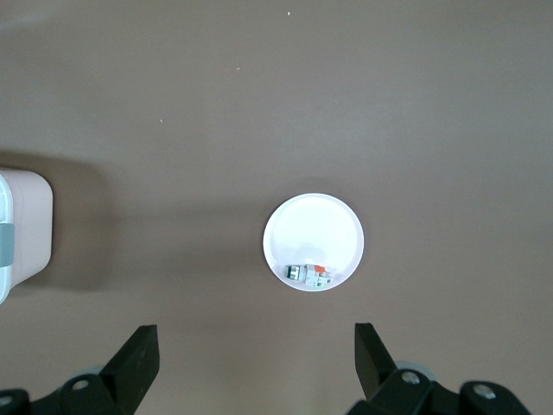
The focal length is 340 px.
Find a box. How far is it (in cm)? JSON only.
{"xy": [22, 233], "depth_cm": 53.1}
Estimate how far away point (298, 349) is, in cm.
66.2
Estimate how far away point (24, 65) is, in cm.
59.9
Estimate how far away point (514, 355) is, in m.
0.657
